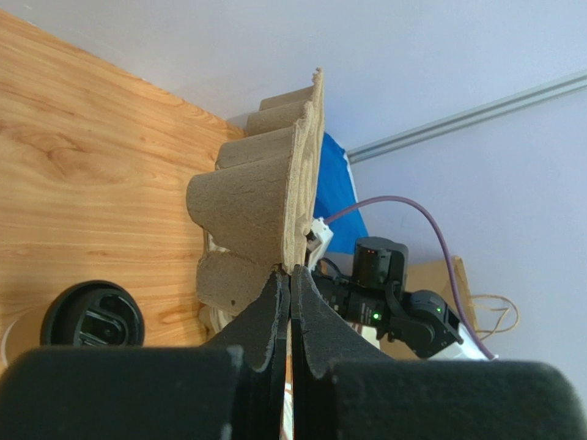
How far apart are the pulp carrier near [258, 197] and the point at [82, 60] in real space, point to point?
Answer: 469 mm
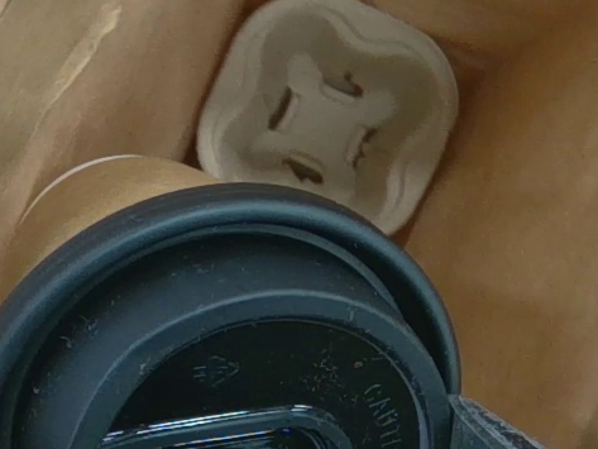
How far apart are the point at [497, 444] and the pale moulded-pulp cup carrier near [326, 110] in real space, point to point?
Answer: 302 mm
